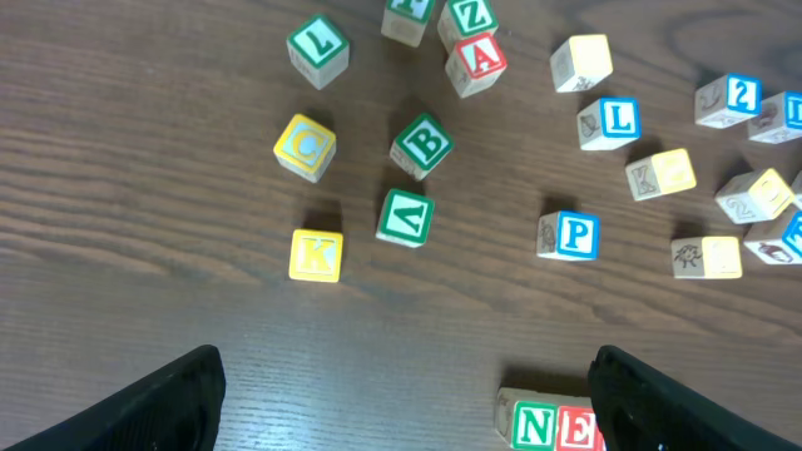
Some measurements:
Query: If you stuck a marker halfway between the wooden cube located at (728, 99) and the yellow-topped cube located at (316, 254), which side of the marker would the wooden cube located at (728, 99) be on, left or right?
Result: Right.
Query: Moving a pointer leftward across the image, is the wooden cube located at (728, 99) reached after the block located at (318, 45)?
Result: No.
